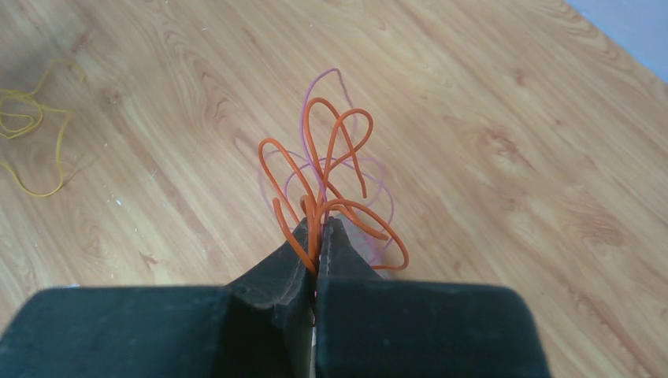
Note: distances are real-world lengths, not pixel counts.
The estimated distance from the spot at (207, 79) to the spot at (259, 56) is 0.064 metres.
The distance of the spot at (168, 275) from the spot at (107, 248) is about 0.079 metres.
The spot at (107, 248) appears at a camera distance of 0.364 metres.
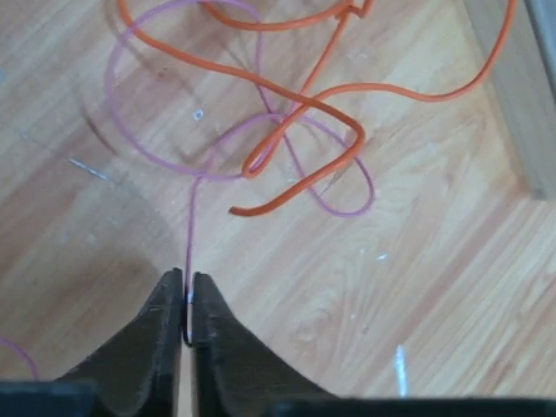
The estimated distance from the spot at (55, 214) to the spot at (427, 313) is 0.156 metres.
The distance of the spot at (0, 178) from the spot at (106, 64) is about 0.041 metres.
The spot at (0, 178) appears at a camera distance of 0.129 metres.
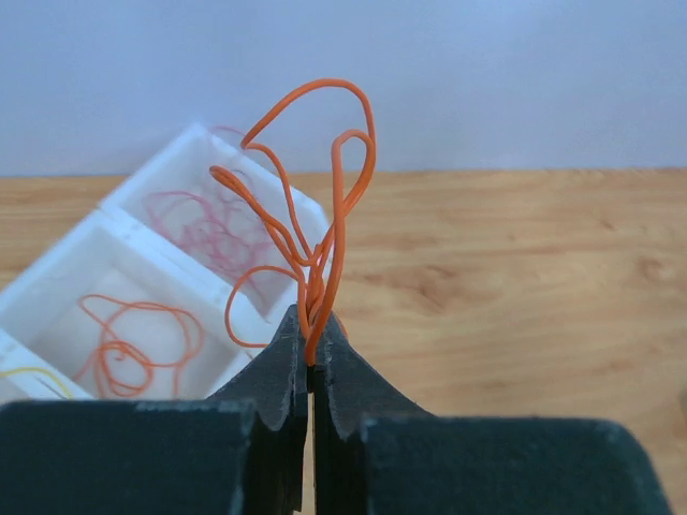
The estimated distance from the spot at (674, 172) to the spot at (588, 265) is 0.258 metres.
The distance of the spot at (636, 371) from the spot at (459, 409) is about 0.223 metres.
The spot at (327, 112) appears at a camera distance of 0.444 metres.
